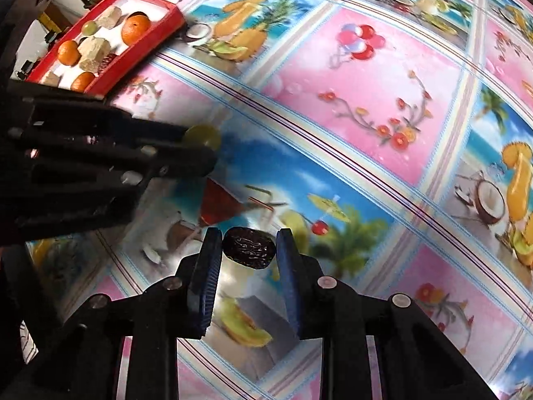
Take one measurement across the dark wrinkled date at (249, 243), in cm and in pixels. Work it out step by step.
Real size ≈ 2.0 cm
Edge pixels: (244, 266), (253, 228)
Size in pixels = √((253 - 244)² + (266 - 228)²) = 39 px
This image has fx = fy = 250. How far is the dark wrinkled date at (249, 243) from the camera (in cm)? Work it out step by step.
Distance = focal length × real size / size in pixels = 250 × 2.0 / 39 = 12.8 cm
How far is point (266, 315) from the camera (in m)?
0.125
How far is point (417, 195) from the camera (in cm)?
12.6
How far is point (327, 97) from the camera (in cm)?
16.2
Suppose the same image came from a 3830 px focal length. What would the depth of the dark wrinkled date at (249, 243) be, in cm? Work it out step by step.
Distance = focal length × real size / size in pixels = 3830 × 2.0 / 39 = 196.4 cm
